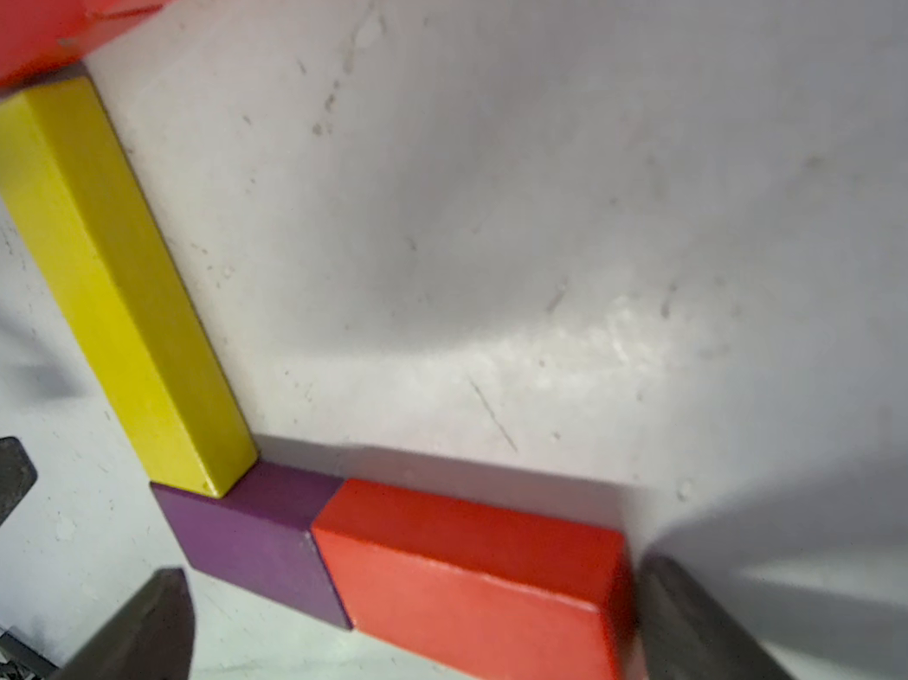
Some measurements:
[request] If the jaws kept going straight ahead, would they pass within 0.031 meters of the red block at x=493, y=588? Reply YES or NO.
[reply] YES
[request] Along the line the hand is pointing, how far ahead of the fingertips does the magenta block at x=245, y=534 lie? Use metres. A rough figure will do. Number only.
[reply] 0.03
[request] Does aligning the hand with the yellow block at x=49, y=149 involve moving right? Reply YES or NO.
[reply] NO
[request] How far is the magenta block at x=245, y=534 displaced sideways from the gripper fingers? Use metres. A rough figure will do. Number only. Use signs: + is right.
[reply] -0.04
